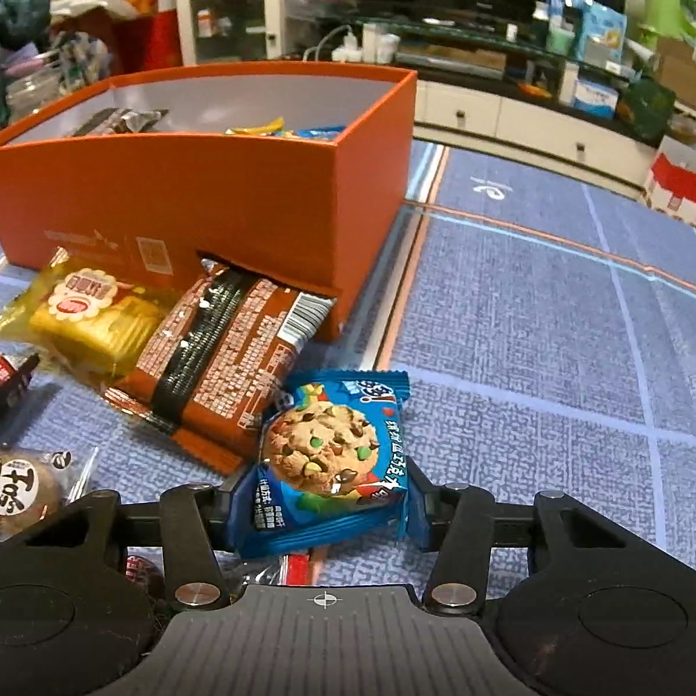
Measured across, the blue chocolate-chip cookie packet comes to 4.4 cm.
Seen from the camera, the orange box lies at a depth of 16.1 cm.
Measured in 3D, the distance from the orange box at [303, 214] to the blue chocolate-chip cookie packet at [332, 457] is 9.2 cm.
